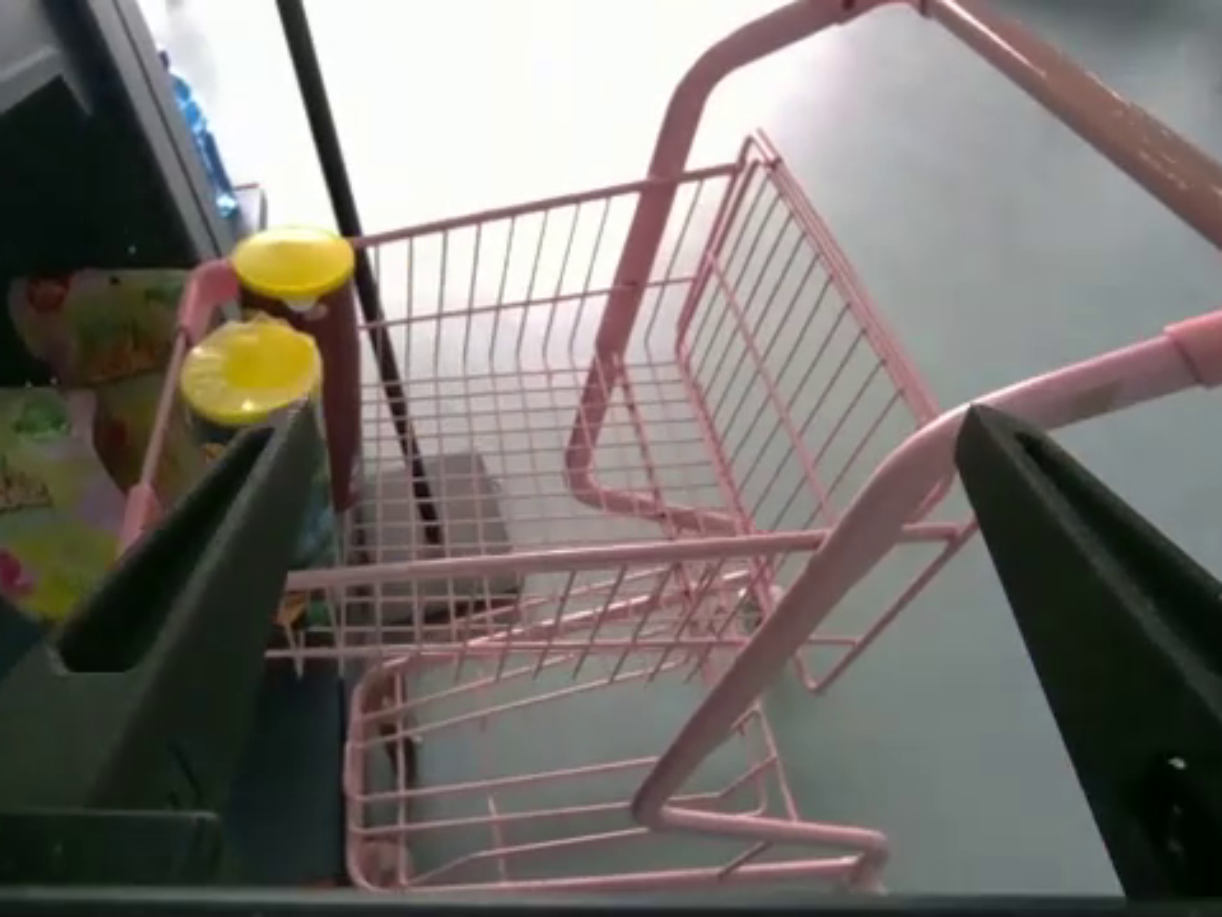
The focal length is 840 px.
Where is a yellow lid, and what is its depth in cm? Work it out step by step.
Position in the image: (294, 258)
Endpoints: (232, 263), (352, 263)
Size in the image = 352 - 232 = 120 px
True size ≈ 6.8 cm
Distance = focal length × true size / size in the image = 840 × 6.8 / 120 = 47.6 cm
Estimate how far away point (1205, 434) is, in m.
1.554
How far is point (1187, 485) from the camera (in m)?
1.479
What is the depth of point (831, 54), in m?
2.550
